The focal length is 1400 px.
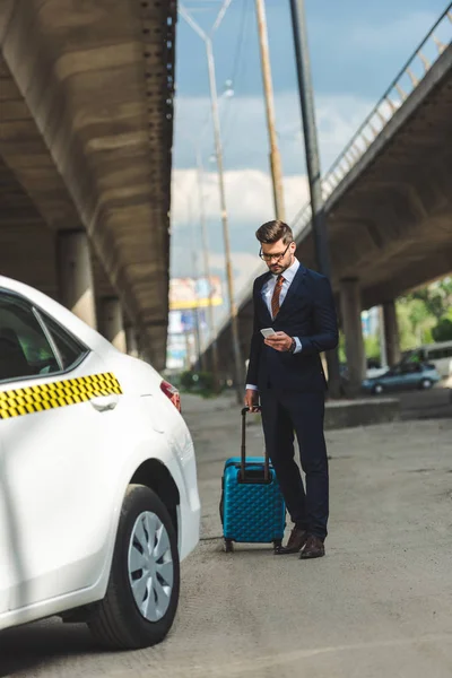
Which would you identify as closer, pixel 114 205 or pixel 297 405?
pixel 297 405

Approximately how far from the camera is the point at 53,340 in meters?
5.69

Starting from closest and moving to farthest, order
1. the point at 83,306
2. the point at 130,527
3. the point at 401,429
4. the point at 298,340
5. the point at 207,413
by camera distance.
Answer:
the point at 130,527 → the point at 298,340 → the point at 401,429 → the point at 83,306 → the point at 207,413

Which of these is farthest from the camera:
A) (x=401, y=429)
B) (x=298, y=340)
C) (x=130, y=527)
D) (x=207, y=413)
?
(x=207, y=413)

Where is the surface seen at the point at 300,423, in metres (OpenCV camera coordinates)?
(0.42, 0.48, 8.05)

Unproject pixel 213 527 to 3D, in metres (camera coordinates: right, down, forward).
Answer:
(-0.10, 1.42, 10.55)

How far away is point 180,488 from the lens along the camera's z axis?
630 cm

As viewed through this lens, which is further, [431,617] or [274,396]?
[274,396]

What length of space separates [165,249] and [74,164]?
667 inches

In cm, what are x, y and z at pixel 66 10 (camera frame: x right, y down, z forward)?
(-195, -400, 1708)

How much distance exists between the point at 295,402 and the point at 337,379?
1960 cm

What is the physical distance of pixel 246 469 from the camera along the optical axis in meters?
8.48

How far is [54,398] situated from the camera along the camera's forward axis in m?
5.32

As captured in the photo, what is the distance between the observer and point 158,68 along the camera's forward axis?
19.7m

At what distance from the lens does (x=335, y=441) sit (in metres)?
20.5

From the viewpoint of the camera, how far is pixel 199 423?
1457 inches

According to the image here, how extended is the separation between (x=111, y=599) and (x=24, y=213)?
90.6ft

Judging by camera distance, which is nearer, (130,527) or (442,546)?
(130,527)

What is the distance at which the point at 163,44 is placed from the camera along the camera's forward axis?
60.3ft

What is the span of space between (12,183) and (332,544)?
2064 centimetres

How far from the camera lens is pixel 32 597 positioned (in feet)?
16.3

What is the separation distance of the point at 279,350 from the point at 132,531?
2515 millimetres

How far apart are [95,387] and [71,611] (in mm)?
898
